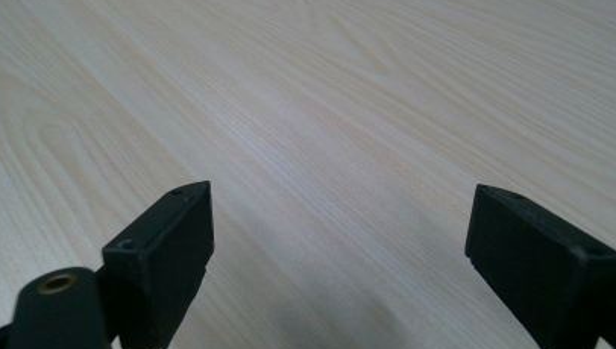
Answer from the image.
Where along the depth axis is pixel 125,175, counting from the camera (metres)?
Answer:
Approx. 0.154m
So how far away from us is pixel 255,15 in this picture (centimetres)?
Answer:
Approx. 22.7cm
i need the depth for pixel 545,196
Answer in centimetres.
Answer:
Approx. 16.5cm
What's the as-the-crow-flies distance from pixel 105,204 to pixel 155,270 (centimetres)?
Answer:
Approx. 10.0cm
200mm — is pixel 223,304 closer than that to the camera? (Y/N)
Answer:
Y
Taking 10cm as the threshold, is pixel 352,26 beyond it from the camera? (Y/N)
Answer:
Y
